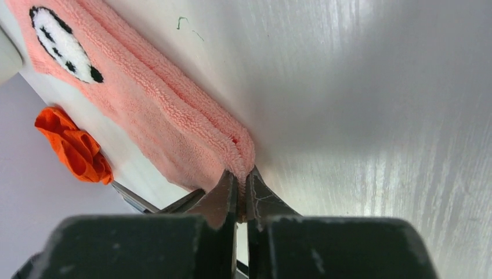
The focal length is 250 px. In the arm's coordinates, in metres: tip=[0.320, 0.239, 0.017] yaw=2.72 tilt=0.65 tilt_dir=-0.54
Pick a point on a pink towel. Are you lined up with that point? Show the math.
Pink towel: pixel (87, 49)
Spot straight below the gripper: (252, 157)
Gap right in the image ≈ -0.114 m
Gap up in the image ≈ 0.045 m
Image right, in the arm's axes = (cos(yaw), sin(yaw)) = (cos(2.72), sin(2.72)) = (-0.912, 0.409)
Image up, in the arm's axes = (-sin(yaw), cos(yaw)) = (-0.409, -0.912)
Move = gap right × image right + gap up × image up = -0.114 × (-0.912, 0.409) + 0.045 × (-0.409, -0.912) = (0.086, -0.088) m
Target = tip + move = (0.320, 0.239) + (0.086, -0.088) = (0.406, 0.151) m
Distance to move = √(0.086² + (-0.088)²) = 0.123 m
Lined up (within 0.02 m)? 0.123 ≥ 0.02, so no
